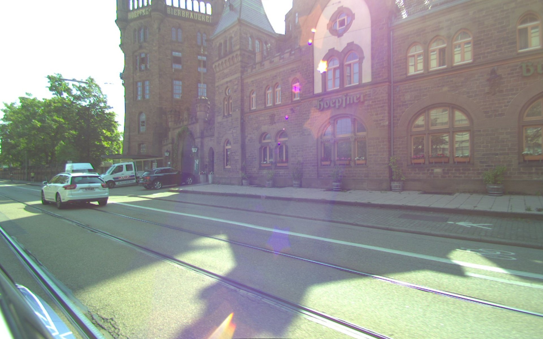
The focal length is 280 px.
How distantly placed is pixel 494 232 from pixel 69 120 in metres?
63.1

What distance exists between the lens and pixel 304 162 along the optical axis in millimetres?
16785

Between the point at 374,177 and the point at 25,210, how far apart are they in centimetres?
1530

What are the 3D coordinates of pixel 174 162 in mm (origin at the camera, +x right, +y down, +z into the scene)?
(-9776, -658, 29727)

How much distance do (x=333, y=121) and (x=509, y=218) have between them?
927cm

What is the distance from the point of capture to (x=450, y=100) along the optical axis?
483 inches

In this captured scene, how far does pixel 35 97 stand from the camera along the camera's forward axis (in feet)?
173

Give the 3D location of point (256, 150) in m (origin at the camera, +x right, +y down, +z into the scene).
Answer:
(-0.74, -1.26, 19.96)

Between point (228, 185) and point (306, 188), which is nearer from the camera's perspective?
point (306, 188)

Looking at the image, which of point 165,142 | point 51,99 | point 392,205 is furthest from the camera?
point 51,99

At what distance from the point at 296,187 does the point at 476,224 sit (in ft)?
33.3

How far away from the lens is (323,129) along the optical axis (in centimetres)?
1616

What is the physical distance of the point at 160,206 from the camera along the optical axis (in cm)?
1231

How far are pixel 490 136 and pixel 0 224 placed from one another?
1738 cm

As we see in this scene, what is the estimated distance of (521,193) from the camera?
10665 mm

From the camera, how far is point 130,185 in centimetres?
2973

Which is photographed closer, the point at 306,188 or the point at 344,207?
the point at 344,207

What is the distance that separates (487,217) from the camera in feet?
26.6

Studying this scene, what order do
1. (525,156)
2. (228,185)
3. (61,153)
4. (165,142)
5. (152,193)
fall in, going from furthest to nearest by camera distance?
(61,153) → (165,142) → (228,185) → (152,193) → (525,156)

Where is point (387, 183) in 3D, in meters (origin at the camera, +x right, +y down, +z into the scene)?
(5.79, 0.70, 13.58)

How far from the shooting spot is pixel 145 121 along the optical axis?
33.9m

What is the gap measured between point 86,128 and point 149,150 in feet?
108

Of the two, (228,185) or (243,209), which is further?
(228,185)
